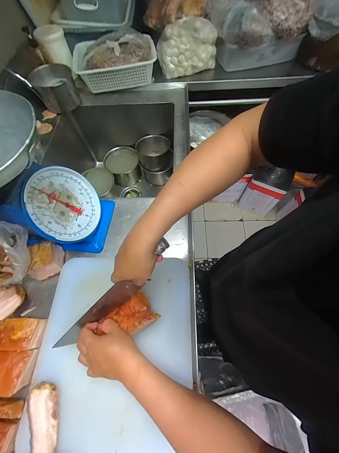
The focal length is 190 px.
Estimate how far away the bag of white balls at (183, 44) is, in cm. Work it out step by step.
Endpoints: (187, 16), (186, 76)
Actual size ≈ 27.0 cm
Size in the image = √((187 − 186)² + (76 − 16)²) = 60 px
Distance from the camera = focal length × actual size / size in the image = 190 × 27.0 / 60 = 85.5 cm
